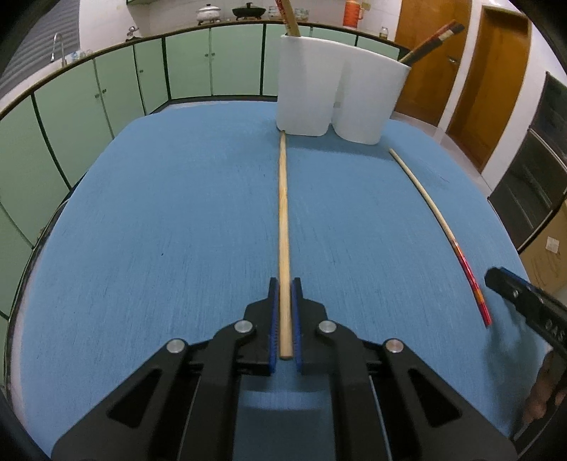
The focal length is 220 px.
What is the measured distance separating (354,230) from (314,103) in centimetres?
15.3

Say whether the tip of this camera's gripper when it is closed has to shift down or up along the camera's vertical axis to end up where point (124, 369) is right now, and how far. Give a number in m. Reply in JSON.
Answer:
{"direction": "down", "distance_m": 0.046}

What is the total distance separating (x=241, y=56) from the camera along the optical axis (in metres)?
1.361

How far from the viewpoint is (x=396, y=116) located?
189.2 cm

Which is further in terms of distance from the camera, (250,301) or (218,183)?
(218,183)

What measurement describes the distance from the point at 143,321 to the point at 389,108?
31.7 cm

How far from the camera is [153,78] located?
128.1 centimetres

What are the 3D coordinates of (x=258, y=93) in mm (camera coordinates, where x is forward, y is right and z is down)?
(1650, -227, -1234)

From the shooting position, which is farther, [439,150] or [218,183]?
[439,150]

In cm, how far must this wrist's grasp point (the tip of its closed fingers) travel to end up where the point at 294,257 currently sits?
2.2

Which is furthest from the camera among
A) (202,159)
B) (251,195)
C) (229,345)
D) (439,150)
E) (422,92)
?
(422,92)

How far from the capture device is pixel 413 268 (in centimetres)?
14.2

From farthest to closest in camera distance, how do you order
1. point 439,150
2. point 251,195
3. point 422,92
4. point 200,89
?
point 422,92
point 200,89
point 439,150
point 251,195

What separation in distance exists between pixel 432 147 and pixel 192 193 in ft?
1.247

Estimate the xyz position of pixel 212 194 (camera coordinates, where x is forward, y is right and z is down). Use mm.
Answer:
(173, -60, -31)

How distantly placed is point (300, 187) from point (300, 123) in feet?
0.333

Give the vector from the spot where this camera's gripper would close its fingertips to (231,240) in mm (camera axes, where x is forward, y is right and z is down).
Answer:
(16, -36, -29)

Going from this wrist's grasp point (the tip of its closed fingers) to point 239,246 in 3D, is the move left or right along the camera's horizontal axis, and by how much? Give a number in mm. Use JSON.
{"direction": "left", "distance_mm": 30}

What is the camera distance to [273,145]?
226 millimetres

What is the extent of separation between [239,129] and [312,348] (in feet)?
0.838

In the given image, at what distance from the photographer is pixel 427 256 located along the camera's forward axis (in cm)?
15.0

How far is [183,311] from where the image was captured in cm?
11.2

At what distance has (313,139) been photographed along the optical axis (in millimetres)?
244

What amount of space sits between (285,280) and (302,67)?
20.3cm

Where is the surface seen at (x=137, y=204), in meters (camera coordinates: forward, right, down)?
(0.161, -0.130, -0.025)

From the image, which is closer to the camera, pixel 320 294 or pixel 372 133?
pixel 320 294

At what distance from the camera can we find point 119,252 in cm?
13.1
